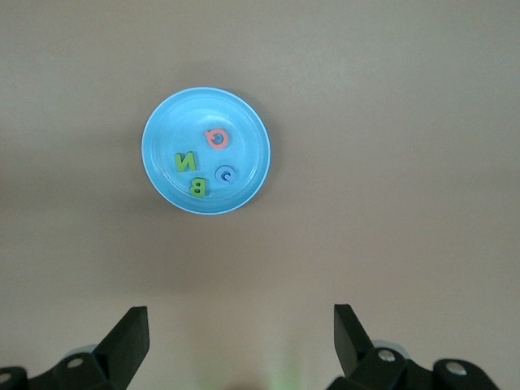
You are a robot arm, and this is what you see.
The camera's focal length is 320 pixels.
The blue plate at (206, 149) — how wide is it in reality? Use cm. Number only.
19.6

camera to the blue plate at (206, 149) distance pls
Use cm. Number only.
50.3

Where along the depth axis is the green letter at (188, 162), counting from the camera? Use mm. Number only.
502

